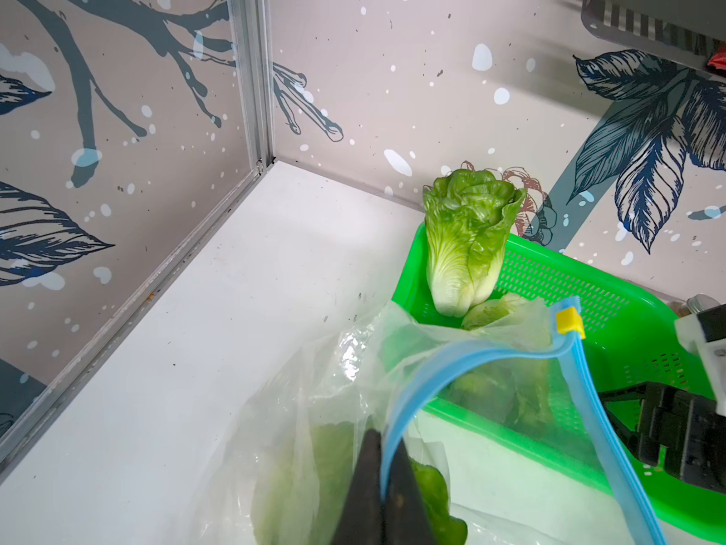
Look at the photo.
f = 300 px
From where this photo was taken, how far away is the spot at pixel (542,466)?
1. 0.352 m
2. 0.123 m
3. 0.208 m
1.

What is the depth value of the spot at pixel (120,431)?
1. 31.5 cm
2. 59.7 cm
1.

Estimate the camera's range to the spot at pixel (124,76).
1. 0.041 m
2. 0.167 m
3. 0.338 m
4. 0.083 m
3.

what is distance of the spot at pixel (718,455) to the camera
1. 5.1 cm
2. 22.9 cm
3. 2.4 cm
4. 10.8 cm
2.

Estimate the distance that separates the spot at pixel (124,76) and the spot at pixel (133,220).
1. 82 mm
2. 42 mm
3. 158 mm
3.

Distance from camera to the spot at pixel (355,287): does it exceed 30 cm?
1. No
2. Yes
2.

